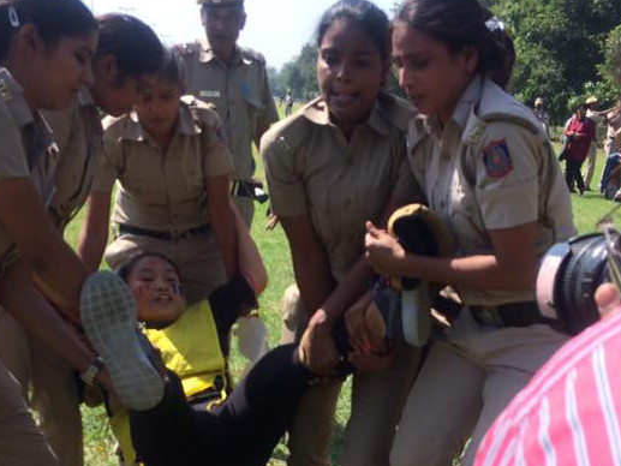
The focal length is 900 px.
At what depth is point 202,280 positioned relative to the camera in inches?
152

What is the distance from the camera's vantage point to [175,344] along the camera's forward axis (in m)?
3.35

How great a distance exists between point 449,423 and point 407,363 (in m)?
0.43

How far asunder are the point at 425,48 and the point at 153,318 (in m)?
1.53

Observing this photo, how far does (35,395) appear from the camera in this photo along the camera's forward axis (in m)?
3.30

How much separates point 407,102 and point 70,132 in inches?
45.0

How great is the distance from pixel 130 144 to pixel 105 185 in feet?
0.64

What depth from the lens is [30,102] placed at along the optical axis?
236cm

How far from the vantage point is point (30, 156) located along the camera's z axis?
239 cm

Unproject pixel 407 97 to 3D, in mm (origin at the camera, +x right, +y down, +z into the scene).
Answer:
(321, -446, 2988)

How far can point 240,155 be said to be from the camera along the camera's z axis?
18.3 ft

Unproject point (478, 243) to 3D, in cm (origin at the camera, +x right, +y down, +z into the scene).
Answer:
(49, 3, 267)

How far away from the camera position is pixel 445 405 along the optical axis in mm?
2732

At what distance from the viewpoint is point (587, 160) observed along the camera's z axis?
18.1 meters

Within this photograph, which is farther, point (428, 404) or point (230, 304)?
point (230, 304)

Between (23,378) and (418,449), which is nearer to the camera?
(418,449)

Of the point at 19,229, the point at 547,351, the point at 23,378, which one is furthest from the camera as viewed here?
the point at 23,378

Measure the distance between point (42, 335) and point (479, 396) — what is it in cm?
138

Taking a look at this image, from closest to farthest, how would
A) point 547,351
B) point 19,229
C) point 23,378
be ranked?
point 19,229 < point 547,351 < point 23,378

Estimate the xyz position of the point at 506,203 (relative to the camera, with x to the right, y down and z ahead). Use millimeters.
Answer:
(534, -80, 2483)

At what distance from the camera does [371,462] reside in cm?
296

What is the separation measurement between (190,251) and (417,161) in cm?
126

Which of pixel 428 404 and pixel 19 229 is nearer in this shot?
pixel 19 229
